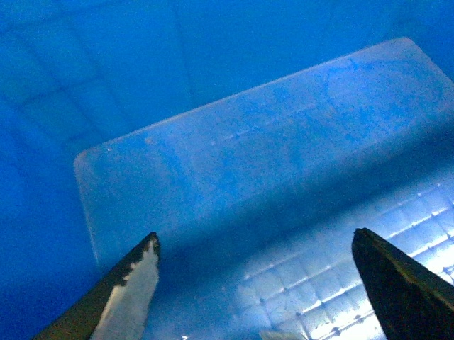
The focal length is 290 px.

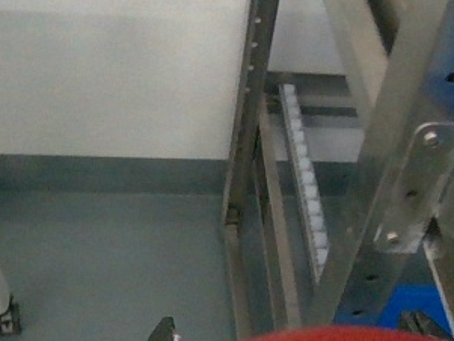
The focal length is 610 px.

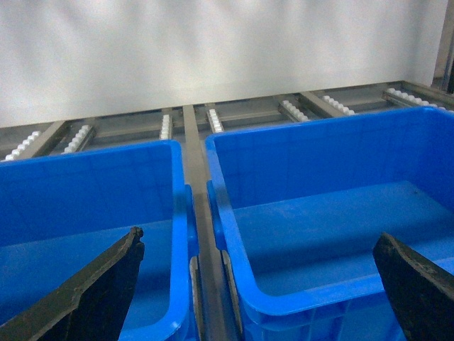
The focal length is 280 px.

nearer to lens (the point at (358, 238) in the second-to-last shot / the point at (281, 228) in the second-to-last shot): The point at (358, 238) in the second-to-last shot.
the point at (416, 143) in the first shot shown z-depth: 28.4 cm.
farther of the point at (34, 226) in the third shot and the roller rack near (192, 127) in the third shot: The roller rack near (192, 127) in the third shot.
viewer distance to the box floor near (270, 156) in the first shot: 27.6 cm.
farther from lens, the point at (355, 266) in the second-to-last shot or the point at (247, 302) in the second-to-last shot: The point at (247, 302) in the second-to-last shot.
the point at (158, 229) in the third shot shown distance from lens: 50.5 cm.
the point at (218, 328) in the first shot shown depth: 22.1 cm.
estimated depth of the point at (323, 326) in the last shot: 22.7 cm.
